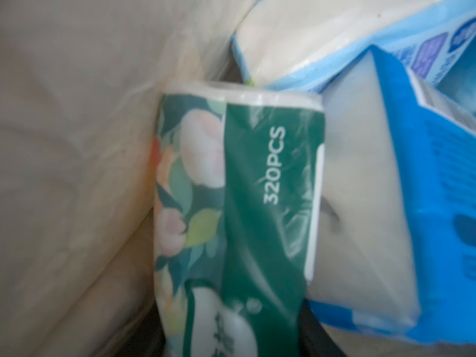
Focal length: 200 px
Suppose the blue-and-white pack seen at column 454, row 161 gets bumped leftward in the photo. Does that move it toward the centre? yes
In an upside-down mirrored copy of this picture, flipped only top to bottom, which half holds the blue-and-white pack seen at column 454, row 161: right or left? right
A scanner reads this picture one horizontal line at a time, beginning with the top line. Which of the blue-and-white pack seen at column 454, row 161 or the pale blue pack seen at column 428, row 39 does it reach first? the pale blue pack
